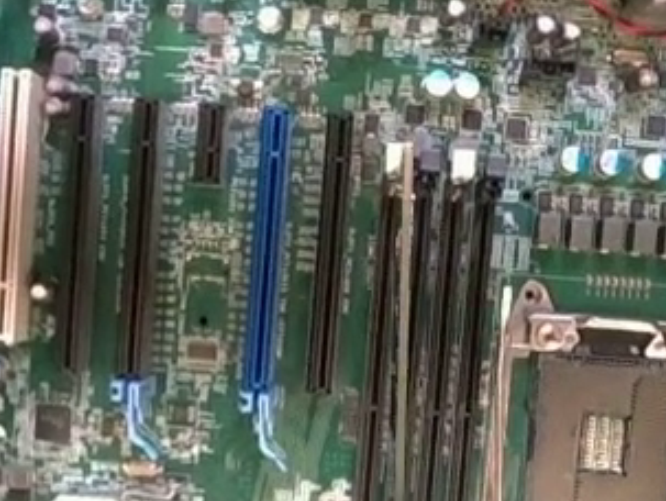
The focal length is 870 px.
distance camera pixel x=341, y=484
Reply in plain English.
I'd say 28.2 centimeters.
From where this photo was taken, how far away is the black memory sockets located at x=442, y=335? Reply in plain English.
Estimated at 28.1 centimeters.
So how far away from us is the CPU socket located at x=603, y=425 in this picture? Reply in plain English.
That's 28.4 centimeters.
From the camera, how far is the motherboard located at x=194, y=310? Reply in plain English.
28.2 centimeters, roughly.
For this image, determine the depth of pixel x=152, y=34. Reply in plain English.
Around 28.2 centimeters.
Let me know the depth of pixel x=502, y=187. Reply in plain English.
Looks like 27.0 centimeters.
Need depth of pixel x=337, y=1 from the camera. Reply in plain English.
Estimated at 28.3 centimeters.
